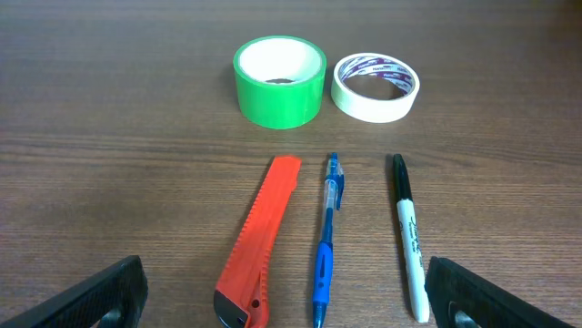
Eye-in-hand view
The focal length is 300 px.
**depth of the green tape roll at (279, 62)
(Unit: centimetres)**
32.7

**What's the grasp width for the green tape roll at (279, 62), in centimetres?**
8.0

**Tell me the distance from the camera to the pen at (405, 205). (Unit: centimetres)**
23.0

